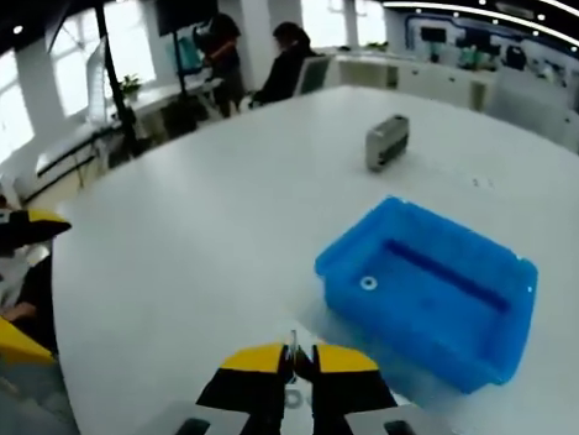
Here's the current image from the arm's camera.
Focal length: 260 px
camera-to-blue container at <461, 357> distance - 4.8 inches
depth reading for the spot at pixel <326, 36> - 158.6 inches
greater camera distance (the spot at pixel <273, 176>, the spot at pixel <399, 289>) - the spot at pixel <273, 176>
